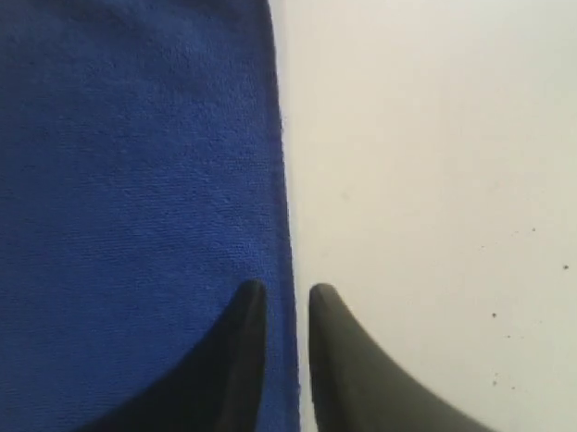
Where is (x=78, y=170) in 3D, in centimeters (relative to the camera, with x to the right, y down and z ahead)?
(-7.0, -1.5, 15.1)

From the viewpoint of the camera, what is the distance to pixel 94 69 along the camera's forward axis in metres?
0.15

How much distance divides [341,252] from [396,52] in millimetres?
83

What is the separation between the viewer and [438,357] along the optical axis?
18.6 centimetres

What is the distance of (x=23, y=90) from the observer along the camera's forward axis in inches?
5.80

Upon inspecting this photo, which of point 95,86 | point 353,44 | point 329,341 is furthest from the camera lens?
point 353,44

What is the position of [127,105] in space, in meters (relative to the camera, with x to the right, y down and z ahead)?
(-0.054, -0.037, 0.152)

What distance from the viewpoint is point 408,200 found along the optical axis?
183mm

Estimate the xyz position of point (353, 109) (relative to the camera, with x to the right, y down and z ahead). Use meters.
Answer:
(0.026, -0.042, 0.180)

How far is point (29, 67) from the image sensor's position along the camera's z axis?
0.15 metres

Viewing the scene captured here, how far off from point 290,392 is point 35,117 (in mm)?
128

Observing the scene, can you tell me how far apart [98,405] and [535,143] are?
192 millimetres

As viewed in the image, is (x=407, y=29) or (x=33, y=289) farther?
(x=407, y=29)

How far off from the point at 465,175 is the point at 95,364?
154 millimetres

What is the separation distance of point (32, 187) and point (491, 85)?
6.93 inches

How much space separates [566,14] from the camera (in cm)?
19.0

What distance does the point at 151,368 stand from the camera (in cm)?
15.8

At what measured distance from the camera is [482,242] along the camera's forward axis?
18.7cm

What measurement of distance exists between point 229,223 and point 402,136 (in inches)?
3.09

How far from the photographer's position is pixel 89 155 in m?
0.15

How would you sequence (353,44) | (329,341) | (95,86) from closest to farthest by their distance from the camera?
(329,341)
(95,86)
(353,44)

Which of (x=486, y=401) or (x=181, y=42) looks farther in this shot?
(x=486, y=401)

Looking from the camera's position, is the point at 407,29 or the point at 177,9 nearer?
the point at 177,9
